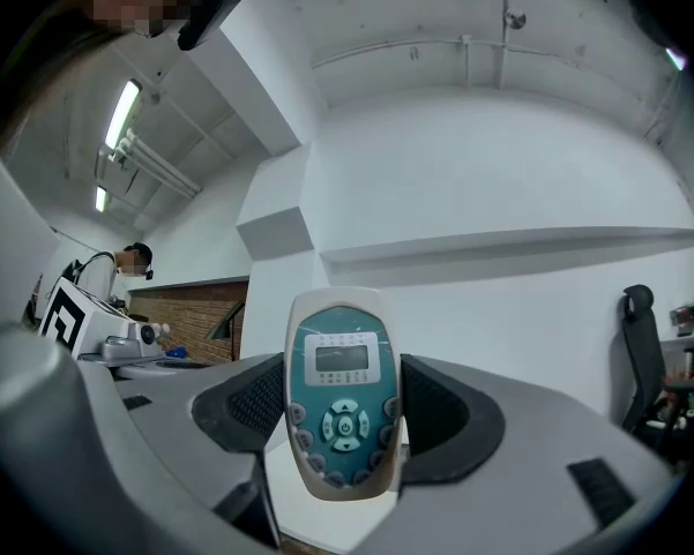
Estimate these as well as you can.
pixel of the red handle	Can't see any red handle.
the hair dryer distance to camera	Not visible.
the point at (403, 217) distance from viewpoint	71.7 cm.
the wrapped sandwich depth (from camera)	Not in frame.
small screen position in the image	(342, 358)
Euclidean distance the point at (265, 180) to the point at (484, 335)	133.9 cm.
